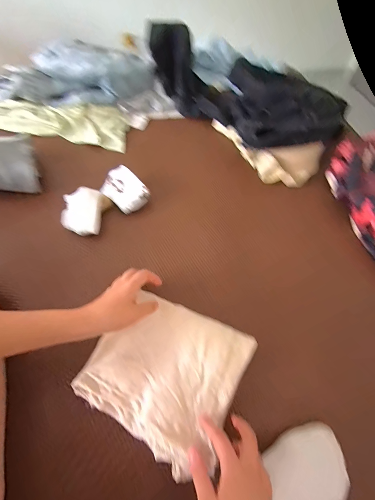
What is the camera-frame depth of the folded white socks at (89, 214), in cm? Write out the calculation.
Opposite edges: (65, 204), (112, 204)
Actual size across the line of sight ≈ 9.6 cm
Size in pixels = 112 − 65 = 47 px
Focal length ≈ 240 px
Depth = focal length × actual size ÷ size in pixels = 240 × 9.6 ÷ 47 = 49.0 cm
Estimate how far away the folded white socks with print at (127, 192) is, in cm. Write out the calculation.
Opposite edges: (108, 172), (144, 205)
Actual size across the line of sight ≈ 10.6 cm
Size in pixels = √((144 − 108)² + (205 − 172)²) = 49 px
Depth = focal length × actual size ÷ size in pixels = 240 × 10.6 ÷ 49 = 51.9 cm
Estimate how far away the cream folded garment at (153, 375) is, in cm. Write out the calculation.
Opposite edges: (90, 354), (227, 415)
Actual size across the line of sight ≈ 22.5 cm
Size in pixels = √((227 − 90)² + (415 − 354)²) = 150 px
Depth = focal length × actual size ÷ size in pixels = 240 × 22.5 ÷ 150 = 36.0 cm
